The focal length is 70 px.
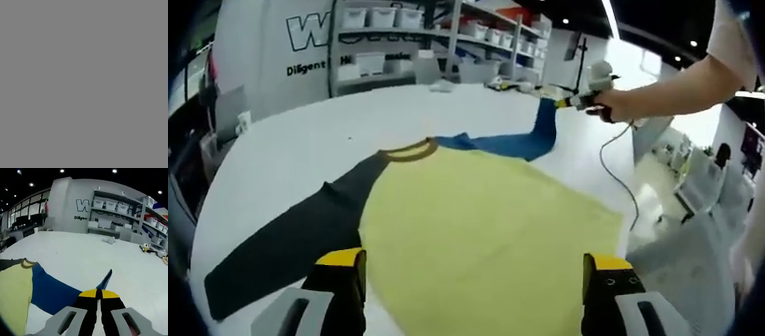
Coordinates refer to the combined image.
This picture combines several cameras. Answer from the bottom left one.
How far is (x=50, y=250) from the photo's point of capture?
1.583ft

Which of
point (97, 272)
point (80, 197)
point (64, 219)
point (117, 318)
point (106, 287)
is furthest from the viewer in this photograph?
point (64, 219)

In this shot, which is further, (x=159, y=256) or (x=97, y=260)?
(x=159, y=256)

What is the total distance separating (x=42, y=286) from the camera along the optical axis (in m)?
0.223

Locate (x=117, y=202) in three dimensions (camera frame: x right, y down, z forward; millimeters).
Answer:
(1037, -1727, 1960)

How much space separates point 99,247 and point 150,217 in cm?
309.3

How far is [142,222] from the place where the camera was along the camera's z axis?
150.2 centimetres

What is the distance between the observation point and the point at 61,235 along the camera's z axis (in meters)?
0.829

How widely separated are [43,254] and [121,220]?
258.4 centimetres

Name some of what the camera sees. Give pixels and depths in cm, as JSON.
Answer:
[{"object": "blue sleeve", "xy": [55, 288], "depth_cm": 22.8}]

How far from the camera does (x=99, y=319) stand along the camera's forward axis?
14.0 cm

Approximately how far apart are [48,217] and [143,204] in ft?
9.709

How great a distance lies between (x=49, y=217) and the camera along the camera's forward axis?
82.74 inches

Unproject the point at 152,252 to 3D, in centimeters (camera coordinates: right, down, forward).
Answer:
(74.1, -1.0, 55.3)

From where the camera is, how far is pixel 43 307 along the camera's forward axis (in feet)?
0.503

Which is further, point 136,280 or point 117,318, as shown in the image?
point 136,280

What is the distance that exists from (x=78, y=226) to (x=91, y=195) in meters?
1.242

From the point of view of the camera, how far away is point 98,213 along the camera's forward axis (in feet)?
7.334
